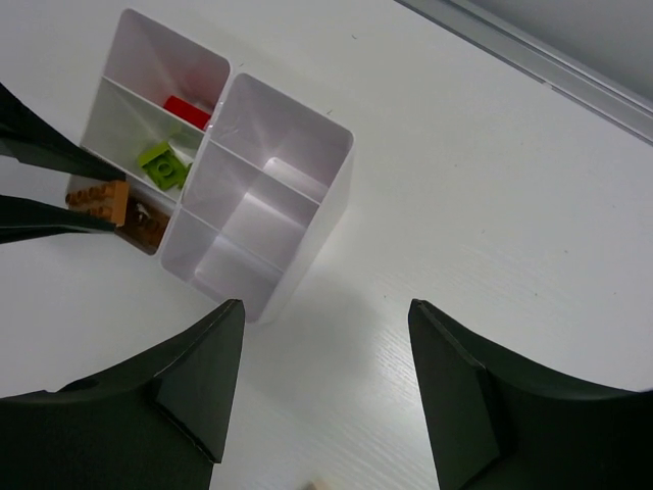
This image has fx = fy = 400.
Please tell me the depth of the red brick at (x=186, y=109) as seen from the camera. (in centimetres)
35.9
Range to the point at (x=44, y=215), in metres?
0.230
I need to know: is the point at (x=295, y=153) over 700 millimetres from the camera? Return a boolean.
False
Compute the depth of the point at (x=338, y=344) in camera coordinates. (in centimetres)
36.2
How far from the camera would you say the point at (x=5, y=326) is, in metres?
0.370
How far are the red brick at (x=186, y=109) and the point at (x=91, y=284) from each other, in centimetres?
18.6
